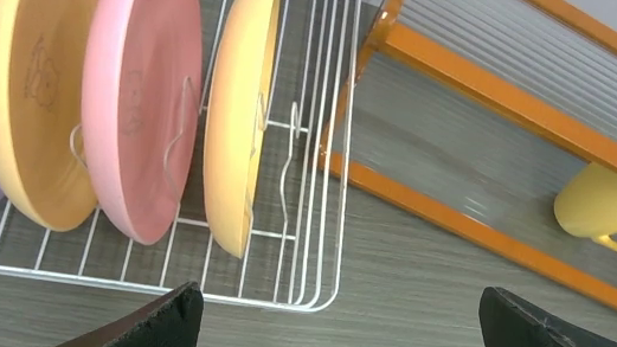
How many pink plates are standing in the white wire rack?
There is one pink plate in the rack.
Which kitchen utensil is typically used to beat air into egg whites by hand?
A whisk
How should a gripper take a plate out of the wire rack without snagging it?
Pinch the plate by its exposed rim and lift it straight up along its slot until it clears the wires.
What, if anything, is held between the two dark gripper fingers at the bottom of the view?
Nothing
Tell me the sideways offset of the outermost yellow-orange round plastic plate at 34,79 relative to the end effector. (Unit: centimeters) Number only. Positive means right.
-19.5
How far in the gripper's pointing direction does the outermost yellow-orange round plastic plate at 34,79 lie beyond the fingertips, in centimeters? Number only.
17.8
